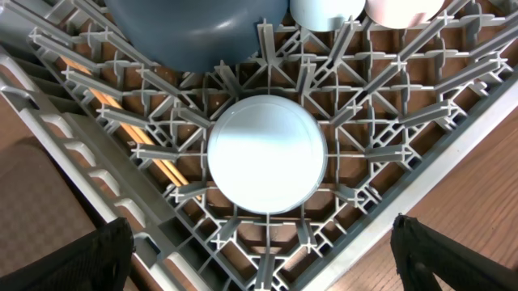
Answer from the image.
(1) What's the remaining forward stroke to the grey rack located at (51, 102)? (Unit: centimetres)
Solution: 20.6
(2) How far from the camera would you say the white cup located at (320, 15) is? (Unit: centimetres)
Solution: 24.8
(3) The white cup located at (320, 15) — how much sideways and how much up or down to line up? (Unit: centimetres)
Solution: 6.0 right, 7.9 up
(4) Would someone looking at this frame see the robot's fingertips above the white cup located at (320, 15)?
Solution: no
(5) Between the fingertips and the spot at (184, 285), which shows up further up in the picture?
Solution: the fingertips
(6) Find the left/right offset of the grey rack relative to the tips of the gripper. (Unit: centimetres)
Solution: 22.8 left
